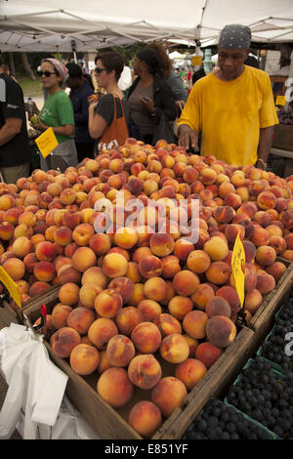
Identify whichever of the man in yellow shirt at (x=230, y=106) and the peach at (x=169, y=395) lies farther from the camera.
man in yellow shirt
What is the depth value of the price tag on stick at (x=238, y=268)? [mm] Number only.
906
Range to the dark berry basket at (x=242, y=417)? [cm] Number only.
82.8
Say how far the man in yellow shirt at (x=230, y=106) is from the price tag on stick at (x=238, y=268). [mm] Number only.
1215
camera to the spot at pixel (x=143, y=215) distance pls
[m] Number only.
1.082
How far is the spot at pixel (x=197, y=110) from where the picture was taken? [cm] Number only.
200.8
